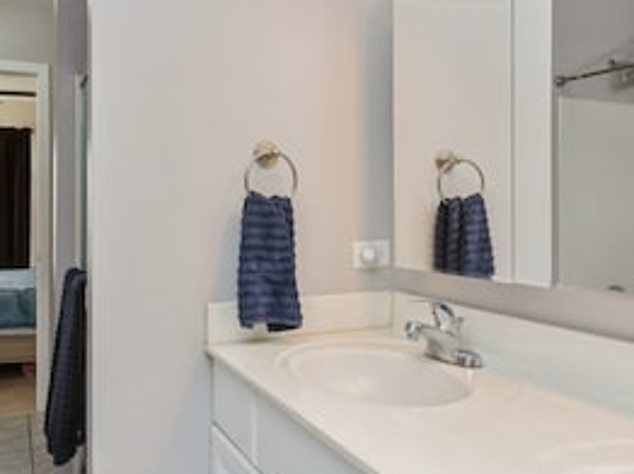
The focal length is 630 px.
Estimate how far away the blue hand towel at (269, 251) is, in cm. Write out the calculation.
Edge pixels: (260, 192), (271, 331)
True size ≈ 34.5 cm
Size in pixels = √((271 − 260)² + (331 − 192)²) = 139 px
Depth = focal length × true size / size in pixels = 630 × 34.5 / 139 = 156.4 cm
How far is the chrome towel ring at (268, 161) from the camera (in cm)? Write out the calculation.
Edge pixels: (258, 142), (294, 198)
True size ≈ 17.1 cm
Size in pixels = √((294 − 258)² + (198 − 142)²) = 67 px
Depth = focal length × true size / size in pixels = 630 × 17.1 / 67 = 160.8 cm
